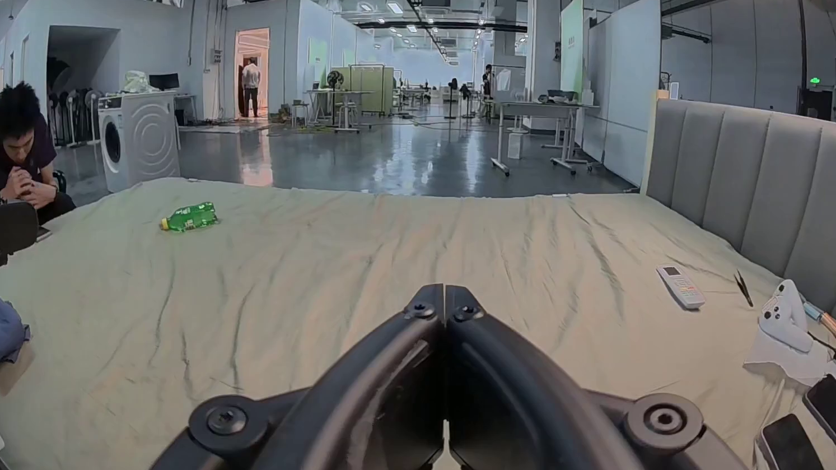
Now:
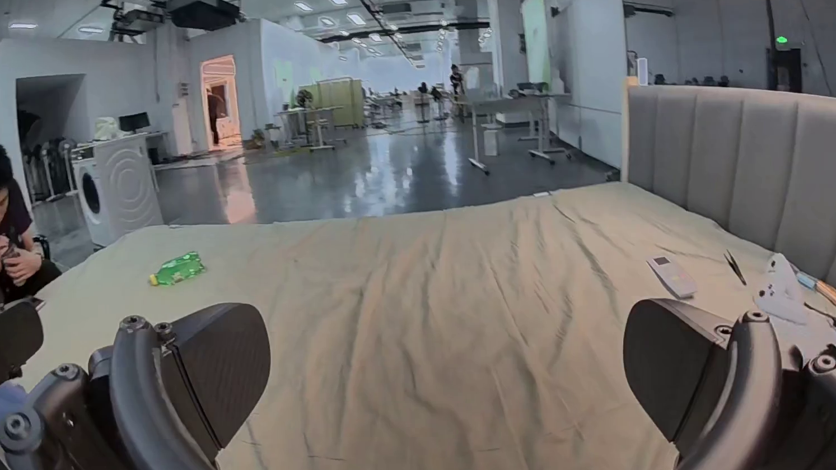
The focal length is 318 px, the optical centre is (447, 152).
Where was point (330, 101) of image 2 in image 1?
[360, 85]
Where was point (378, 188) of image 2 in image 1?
[397, 175]
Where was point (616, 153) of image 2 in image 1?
[638, 170]
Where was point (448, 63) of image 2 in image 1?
[482, 62]
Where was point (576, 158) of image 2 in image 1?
[597, 172]
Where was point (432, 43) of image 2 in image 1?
[468, 41]
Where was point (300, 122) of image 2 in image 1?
[328, 102]
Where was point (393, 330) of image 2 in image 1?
[397, 299]
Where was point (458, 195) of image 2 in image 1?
[475, 192]
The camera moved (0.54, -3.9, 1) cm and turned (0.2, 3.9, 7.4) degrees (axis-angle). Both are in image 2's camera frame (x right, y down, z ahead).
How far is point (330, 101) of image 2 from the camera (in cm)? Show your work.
Match in image 1: (360, 85)
Lens distortion: small
With the camera's turn undone = (360, 85) rotated by (-0.2, -3.9, -7.4) degrees = (328, 98)
Parallax in y = 98 - 101 = -3 px, too small to triangulate
Estimated depth: about 658.9 cm
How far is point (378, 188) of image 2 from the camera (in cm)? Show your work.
Match in image 1: (397, 175)
Lens distortion: small
With the camera's turn undone = (397, 175) rotated by (-0.2, -3.9, -7.4) degrees = (378, 184)
Parallax in y = 184 - 188 = -4 px, too small to triangulate
Estimated depth: about 308.9 cm
